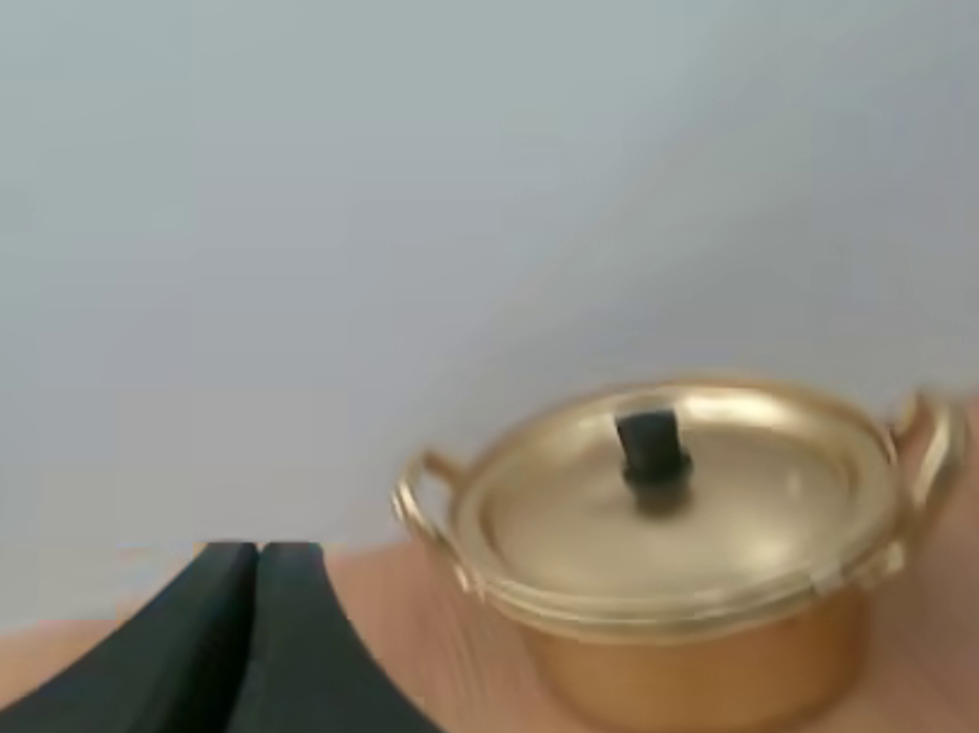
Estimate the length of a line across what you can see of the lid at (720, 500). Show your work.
Actual size ≈ 16.0 cm
Endpoints: (454, 534), (897, 478)
Size in the image = √((897 - 454)² + (534 - 478)²) = 447 px
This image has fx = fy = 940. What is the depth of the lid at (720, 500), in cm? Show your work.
Depth = focal length · actual size / size in the image = 940 · 16.0 / 447 = 33.6 cm
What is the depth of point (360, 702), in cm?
7.6
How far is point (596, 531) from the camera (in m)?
0.349
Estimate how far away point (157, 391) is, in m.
0.505
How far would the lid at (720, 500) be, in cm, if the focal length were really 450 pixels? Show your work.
Depth = focal length · actual size / size in the image = 450 · 16.0 / 447 = 16.1 cm
